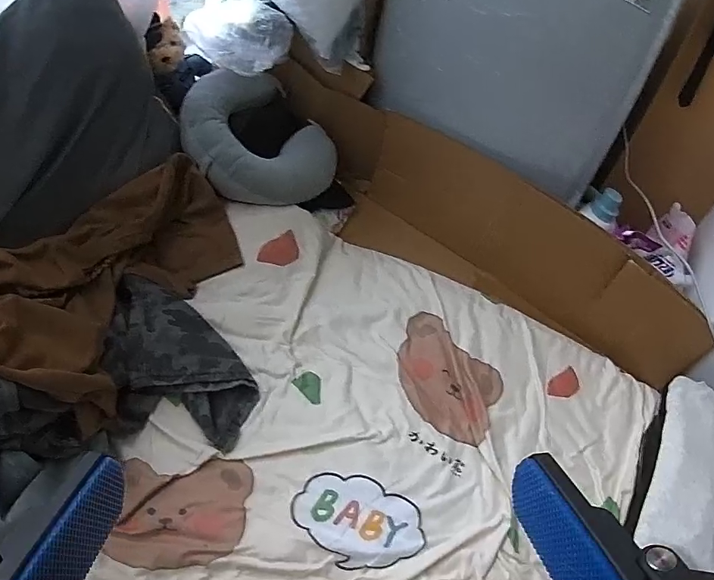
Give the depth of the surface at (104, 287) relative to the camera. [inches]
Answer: 25.0 inches
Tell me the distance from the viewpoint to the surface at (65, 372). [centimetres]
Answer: 46.7 centimetres
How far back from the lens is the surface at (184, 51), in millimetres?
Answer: 806 millimetres
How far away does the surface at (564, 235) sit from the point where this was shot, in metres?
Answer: 0.778 metres
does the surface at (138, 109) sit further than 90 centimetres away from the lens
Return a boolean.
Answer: False
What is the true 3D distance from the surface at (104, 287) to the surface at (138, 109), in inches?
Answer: 11.7 inches
